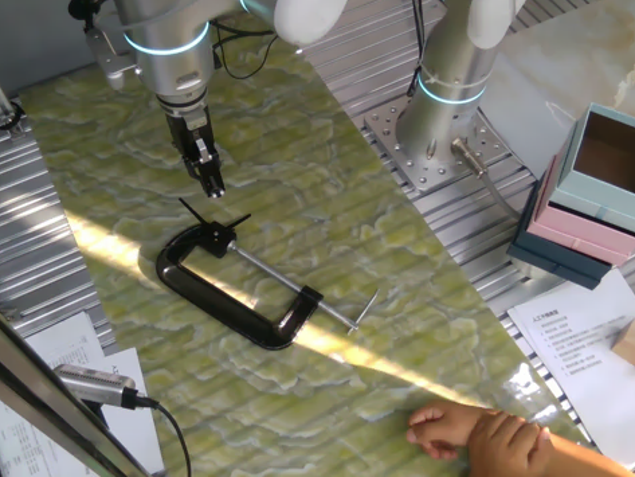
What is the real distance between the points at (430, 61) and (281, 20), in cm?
48.7
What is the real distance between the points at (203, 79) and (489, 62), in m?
0.529
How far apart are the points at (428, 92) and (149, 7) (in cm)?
60.7
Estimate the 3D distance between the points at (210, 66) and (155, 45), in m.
0.092
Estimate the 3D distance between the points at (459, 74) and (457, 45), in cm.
6.2
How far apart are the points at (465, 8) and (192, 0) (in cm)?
46.0
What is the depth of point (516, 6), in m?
0.957
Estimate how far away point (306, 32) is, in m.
0.682
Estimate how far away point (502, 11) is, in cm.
94.3
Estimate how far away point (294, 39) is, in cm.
68.5
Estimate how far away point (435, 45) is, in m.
1.048
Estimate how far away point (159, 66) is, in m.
0.742
